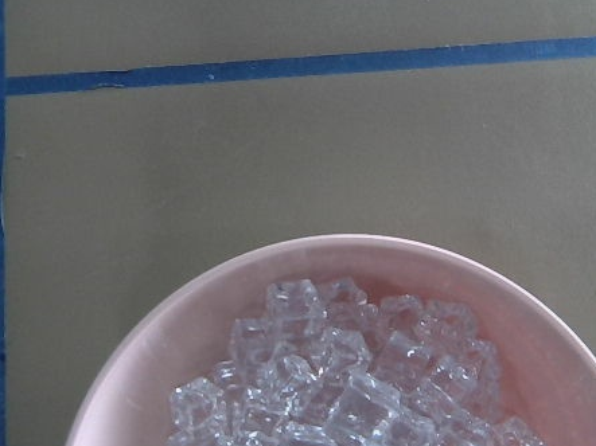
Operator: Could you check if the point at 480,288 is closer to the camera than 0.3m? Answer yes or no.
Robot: Yes
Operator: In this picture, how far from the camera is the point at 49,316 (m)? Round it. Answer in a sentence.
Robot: The estimated depth of the point at 49,316 from the camera is 0.33m.
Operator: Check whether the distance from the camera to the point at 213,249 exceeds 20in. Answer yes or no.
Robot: No
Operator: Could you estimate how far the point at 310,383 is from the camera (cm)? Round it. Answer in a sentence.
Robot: The camera is separated from the point at 310,383 by 26cm.
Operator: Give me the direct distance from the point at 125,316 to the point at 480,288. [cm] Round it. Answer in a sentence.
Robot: The straight-line distance between the point at 125,316 and the point at 480,288 is 19cm.
